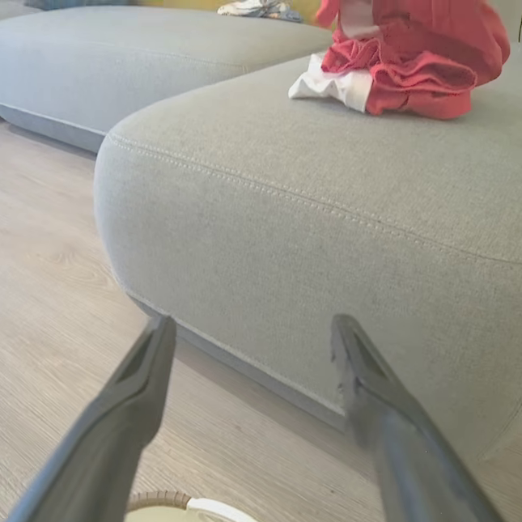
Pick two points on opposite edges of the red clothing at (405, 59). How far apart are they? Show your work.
Physical span ≈ 17.4 cm
Edge pixels: (324, 59), (507, 59)
Span in the image = 507 - 324 = 183 px
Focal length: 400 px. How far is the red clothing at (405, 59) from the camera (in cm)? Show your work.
Depth = focal length · physical span / span in the image = 400 · 17.4 / 183 = 38.0 cm
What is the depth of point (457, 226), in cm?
30.5
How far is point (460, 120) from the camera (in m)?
0.414
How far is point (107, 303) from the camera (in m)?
0.736
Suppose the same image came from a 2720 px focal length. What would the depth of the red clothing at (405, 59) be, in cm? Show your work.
Depth = focal length · physical span / span in the image = 2720 · 17.4 / 183 = 258.6 cm
